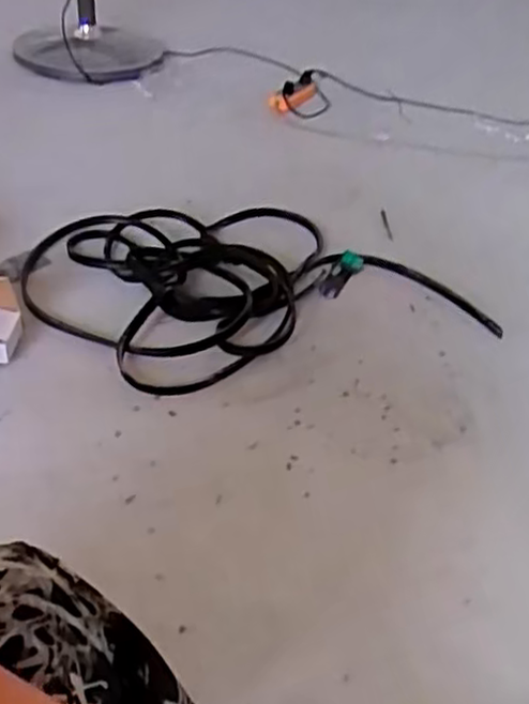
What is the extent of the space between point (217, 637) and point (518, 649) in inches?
13.98

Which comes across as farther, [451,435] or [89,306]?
[89,306]

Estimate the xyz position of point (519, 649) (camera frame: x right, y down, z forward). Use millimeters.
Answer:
(302, 352, 901)

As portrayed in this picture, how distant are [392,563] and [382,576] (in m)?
0.023

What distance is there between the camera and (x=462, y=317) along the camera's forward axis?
1.456 m

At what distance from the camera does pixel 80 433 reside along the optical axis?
1095mm

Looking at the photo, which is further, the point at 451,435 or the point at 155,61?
the point at 155,61

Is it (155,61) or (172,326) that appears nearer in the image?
(172,326)

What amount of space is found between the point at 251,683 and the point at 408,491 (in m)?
0.383

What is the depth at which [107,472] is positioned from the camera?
41.81 inches

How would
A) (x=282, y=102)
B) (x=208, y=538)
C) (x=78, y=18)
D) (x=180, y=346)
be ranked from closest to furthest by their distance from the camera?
(x=208, y=538) < (x=180, y=346) < (x=282, y=102) < (x=78, y=18)

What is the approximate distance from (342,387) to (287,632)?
0.459m

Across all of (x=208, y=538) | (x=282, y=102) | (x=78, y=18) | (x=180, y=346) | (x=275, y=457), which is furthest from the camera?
(x=78, y=18)

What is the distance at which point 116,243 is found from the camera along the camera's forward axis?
1.523m

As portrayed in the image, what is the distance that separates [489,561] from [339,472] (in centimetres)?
23.8

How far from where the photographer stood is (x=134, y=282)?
1.422 m

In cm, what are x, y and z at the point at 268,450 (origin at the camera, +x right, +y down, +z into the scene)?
(0.5, 14.6, 113.0)

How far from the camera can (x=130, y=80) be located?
2.269 m

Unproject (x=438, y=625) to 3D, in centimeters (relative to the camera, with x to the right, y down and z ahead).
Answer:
(21.0, 33.0, 92.1)

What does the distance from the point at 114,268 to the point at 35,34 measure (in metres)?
1.339

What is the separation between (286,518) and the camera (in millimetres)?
1034

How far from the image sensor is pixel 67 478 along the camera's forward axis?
104.5 cm

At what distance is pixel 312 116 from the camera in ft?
7.075
